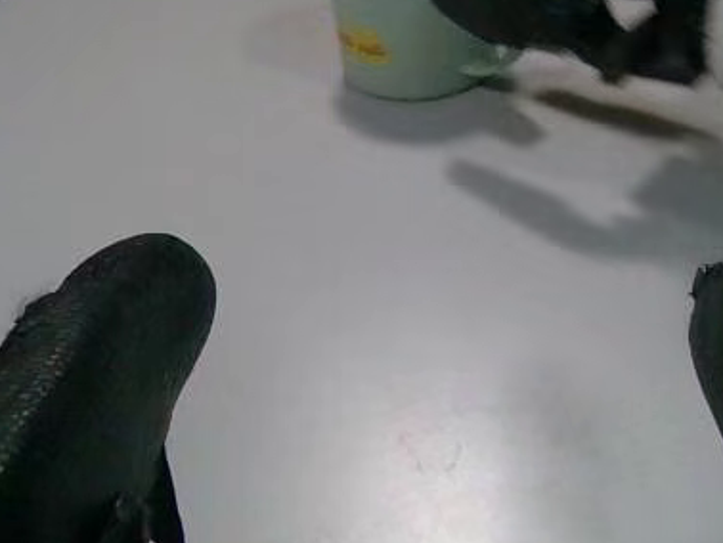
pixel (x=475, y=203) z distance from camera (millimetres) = 307
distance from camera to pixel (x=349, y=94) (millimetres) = 378
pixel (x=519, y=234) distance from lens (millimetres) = 291
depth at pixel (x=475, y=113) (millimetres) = 349
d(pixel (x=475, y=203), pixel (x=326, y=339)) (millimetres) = 86
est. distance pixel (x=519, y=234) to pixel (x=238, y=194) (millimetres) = 120
